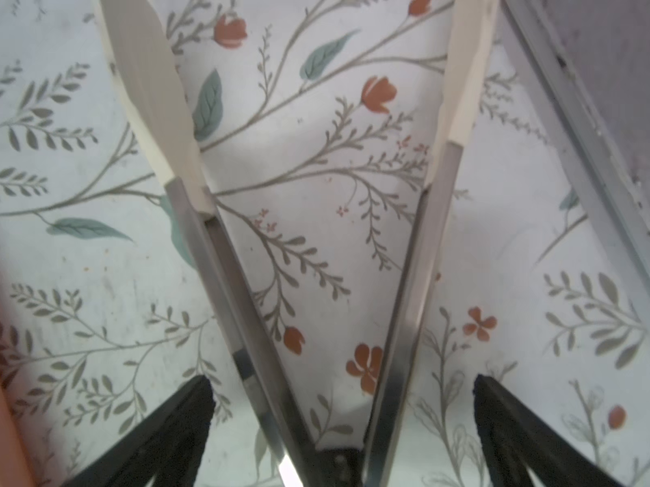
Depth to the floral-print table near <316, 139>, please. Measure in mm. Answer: Roughly 117 millimeters from the viewpoint.
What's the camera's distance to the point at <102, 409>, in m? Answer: It's 0.122 meters away.
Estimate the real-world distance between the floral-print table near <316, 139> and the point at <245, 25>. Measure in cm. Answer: Roughly 6.3 centimeters.
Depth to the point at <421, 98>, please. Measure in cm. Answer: 11.2 centimeters.
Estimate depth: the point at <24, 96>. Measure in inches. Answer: Approximately 5.5 inches.
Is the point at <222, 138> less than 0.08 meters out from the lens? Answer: No.
